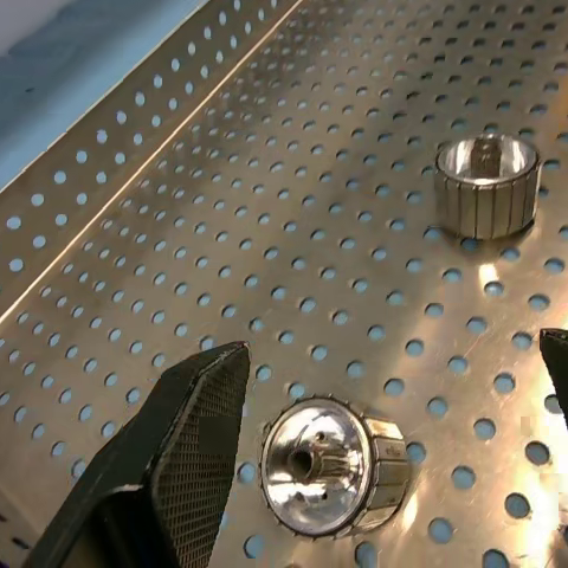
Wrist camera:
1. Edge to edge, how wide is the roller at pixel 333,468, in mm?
45 millimetres
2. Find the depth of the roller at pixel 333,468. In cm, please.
12.3 centimetres
